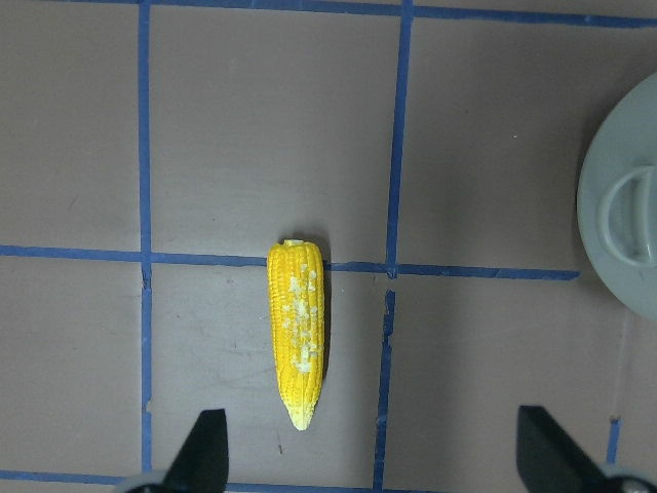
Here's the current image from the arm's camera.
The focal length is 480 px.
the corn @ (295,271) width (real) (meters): 0.048
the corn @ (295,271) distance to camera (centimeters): 41.4
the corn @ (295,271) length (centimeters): 18.1
